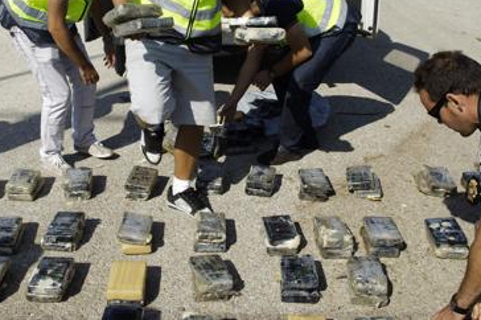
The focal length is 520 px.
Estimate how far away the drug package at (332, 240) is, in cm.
284.0
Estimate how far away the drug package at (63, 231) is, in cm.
291.2
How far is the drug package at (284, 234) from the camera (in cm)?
289.3
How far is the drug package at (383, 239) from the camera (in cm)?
285.5
